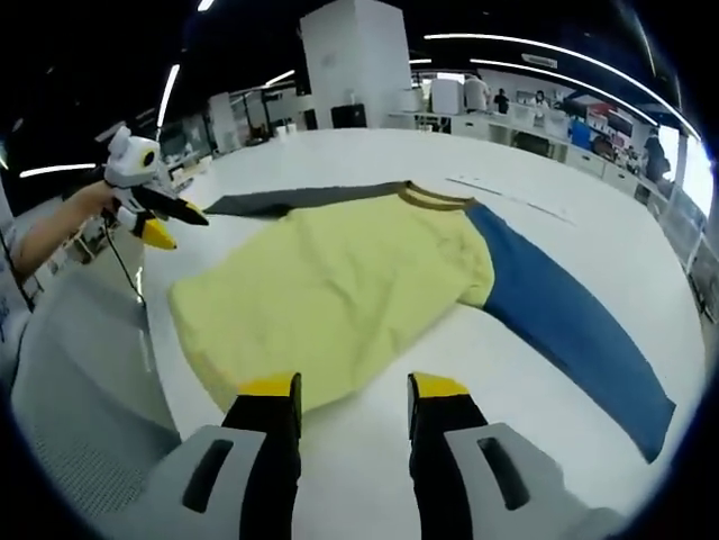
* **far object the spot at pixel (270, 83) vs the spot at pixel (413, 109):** spot at pixel (270, 83)
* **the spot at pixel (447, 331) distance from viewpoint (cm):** 19
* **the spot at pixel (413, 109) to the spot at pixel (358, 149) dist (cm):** 201
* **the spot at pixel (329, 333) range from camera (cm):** 19
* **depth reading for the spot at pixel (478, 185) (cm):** 41
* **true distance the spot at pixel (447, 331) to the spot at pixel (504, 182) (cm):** 42
